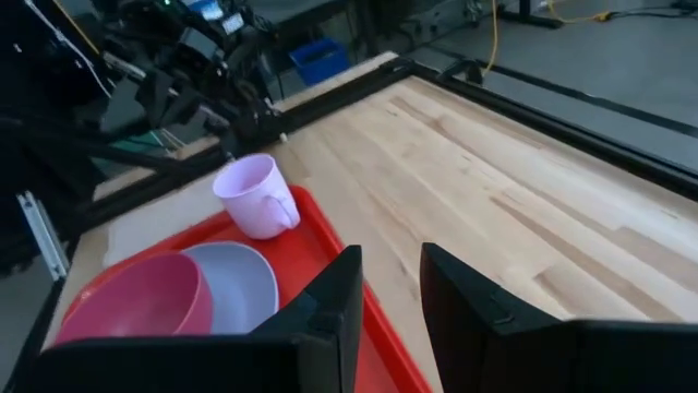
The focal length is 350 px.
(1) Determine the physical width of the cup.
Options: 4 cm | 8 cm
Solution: 8 cm
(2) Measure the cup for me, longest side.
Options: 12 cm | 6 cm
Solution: 12 cm
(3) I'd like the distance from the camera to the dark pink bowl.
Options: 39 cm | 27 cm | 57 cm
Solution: 39 cm
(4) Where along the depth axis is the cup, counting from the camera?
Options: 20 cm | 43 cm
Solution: 43 cm
